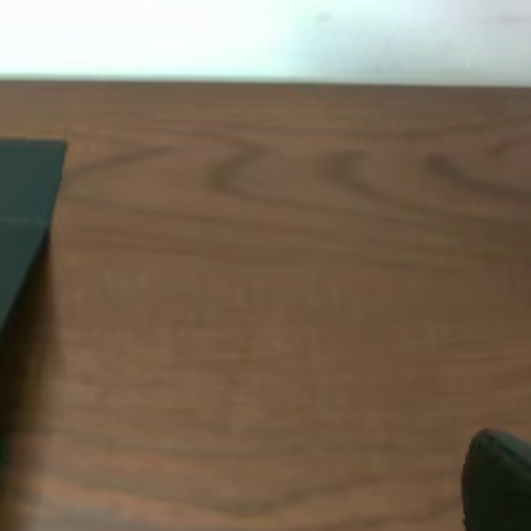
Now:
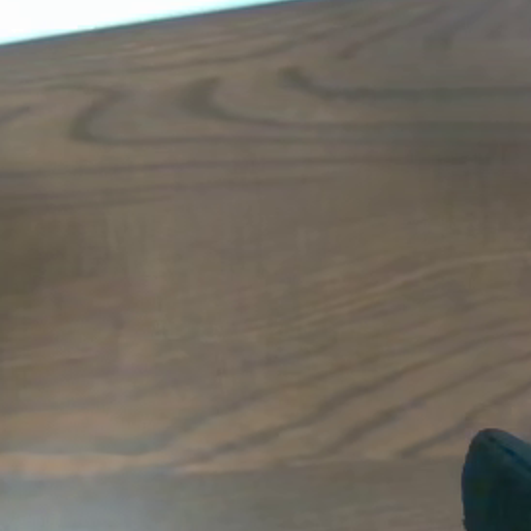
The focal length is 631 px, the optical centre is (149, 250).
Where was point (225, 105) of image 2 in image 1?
[367, 180]
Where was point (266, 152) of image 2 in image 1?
[404, 234]
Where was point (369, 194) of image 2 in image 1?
[506, 296]
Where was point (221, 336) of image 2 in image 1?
[338, 412]
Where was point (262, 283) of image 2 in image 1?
[386, 367]
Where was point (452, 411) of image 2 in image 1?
out of view
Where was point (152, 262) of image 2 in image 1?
[275, 325]
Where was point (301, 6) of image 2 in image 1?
[455, 95]
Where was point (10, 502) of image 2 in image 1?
out of view
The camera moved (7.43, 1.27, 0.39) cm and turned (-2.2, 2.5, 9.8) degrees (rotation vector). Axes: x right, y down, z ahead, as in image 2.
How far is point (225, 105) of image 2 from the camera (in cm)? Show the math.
In image 1: (367, 180)
Lens distortion: small
With the camera's turn undone = (367, 180) rotated by (2.2, -2.5, -9.8) degrees = (321, 123)
Shift in x = 321 − 225 = 96 px
Pixels from centre = 321 − 149 = 172 px
Depth = (focal length × move right − pixels from centre × move ahead) / shift = (631 × 7.43 − 172 × 0.39) / 96 = (4688.33 − 67.08) / 96 = 4621.25 / 96 = 48.1 cm
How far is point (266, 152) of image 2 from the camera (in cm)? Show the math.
In image 1: (404, 234)
Lens distortion: small
With the camera's turn undone = (404, 234) rotated by (2.2, -2.5, -9.8) degrees = (365, 170)
Shift in x = 365 − 266 = 99 px
Pixels from centre = 365 − 149 = 216 px
Depth = (focal length × move right − pixels from centre × move ahead) / shift = (631 × 7.43 − 216 × 0.39) / 99 = (4688.33 − 84.24) / 99 = 4604.09 / 99 = 46.5 cm
